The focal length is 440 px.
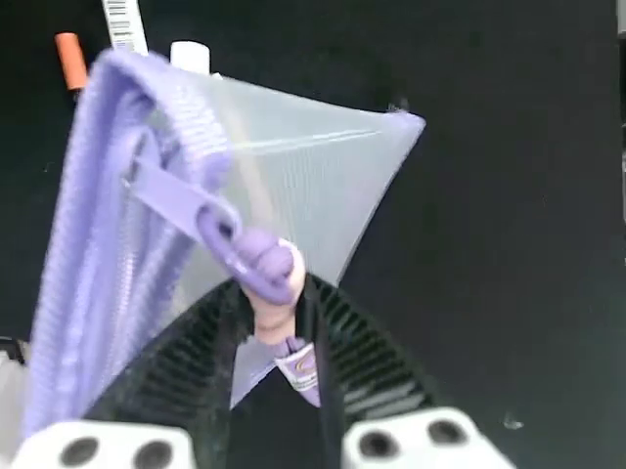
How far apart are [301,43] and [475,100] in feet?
0.433

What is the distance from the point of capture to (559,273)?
368 mm

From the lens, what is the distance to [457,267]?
0.324 meters

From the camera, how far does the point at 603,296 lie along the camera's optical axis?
0.393 metres

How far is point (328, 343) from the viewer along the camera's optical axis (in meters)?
0.104

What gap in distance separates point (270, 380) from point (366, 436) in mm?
214

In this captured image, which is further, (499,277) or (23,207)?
(499,277)

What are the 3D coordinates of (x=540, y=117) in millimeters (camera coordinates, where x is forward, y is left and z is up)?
(334, -166, 88)

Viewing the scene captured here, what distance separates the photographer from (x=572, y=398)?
0.394 meters

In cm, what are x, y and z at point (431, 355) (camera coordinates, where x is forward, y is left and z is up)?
(32.6, -8.3, -8.9)

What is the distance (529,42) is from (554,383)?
280mm

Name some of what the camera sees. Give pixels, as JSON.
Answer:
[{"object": "pouch", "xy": [304, 147]}]

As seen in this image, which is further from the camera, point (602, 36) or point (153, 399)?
point (602, 36)

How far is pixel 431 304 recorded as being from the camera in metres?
0.320

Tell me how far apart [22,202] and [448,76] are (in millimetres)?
262

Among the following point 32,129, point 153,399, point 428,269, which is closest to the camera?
point 153,399

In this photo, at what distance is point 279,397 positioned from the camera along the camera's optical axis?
282 millimetres

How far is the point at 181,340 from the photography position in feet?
0.339
